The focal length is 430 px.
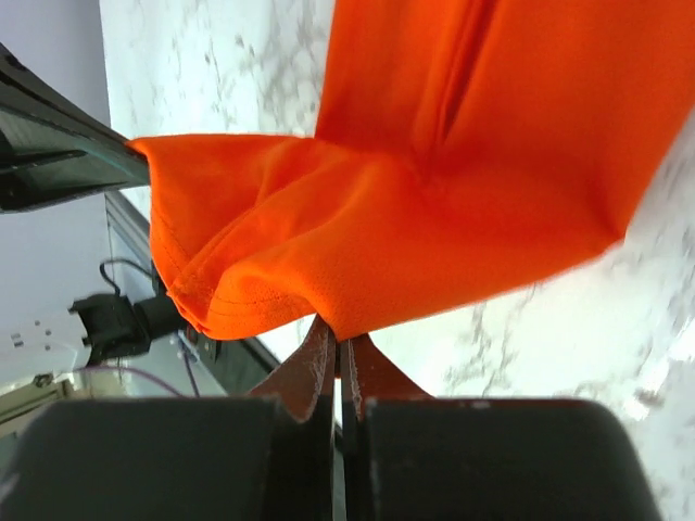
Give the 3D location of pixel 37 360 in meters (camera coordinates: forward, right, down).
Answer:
(0.471, -0.346, 0.112)

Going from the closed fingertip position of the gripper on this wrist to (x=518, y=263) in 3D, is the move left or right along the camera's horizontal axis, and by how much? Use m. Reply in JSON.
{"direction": "right", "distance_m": 0.079}

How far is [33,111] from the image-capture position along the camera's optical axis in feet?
0.659

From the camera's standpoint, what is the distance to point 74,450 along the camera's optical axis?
0.031 meters

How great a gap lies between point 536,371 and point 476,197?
119 millimetres

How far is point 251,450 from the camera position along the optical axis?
0.031 meters

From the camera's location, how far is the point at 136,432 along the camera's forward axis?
1.26 inches

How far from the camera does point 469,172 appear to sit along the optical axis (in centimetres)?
24.3

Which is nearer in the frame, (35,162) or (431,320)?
(35,162)

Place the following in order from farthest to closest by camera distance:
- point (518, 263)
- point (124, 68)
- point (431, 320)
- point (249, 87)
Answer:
point (124, 68) > point (249, 87) > point (431, 320) > point (518, 263)

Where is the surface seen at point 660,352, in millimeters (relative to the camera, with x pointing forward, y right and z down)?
(211, 159, 46)

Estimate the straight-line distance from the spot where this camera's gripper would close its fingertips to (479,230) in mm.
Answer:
93

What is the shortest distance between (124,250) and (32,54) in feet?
1.090

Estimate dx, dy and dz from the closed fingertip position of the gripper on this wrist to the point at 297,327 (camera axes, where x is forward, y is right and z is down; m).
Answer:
(0.295, -0.049, 0.048)

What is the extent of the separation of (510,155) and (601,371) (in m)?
0.131

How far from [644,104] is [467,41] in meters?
0.092

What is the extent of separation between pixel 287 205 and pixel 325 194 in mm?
17

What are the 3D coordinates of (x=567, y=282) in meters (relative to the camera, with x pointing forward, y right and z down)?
(0.235, 0.124, 0.012)

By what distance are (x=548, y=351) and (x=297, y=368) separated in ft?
0.694

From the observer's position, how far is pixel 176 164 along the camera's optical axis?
0.217m

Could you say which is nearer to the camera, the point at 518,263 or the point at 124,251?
the point at 518,263

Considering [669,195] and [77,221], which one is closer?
[669,195]

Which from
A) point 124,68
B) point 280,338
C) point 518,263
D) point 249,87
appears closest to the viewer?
point 518,263

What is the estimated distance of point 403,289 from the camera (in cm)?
14.4

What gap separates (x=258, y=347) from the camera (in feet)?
1.700

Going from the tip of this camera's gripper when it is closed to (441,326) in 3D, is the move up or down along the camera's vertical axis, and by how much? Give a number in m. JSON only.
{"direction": "down", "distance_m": 0.026}

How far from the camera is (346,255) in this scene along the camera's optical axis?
0.143m
